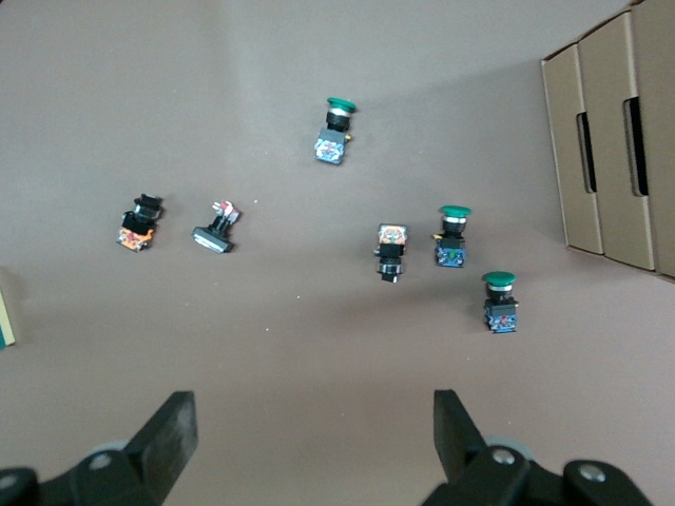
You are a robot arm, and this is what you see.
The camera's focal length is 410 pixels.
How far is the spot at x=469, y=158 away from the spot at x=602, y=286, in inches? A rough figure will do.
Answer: 10 in.
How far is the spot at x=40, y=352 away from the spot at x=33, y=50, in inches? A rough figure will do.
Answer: 17 in.
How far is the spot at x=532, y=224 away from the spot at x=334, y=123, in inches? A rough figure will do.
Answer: 11 in.
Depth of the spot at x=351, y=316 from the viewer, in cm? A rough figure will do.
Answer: 58 cm.
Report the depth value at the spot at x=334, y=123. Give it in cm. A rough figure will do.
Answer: 51 cm.
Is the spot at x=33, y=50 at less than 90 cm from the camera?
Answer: Yes.
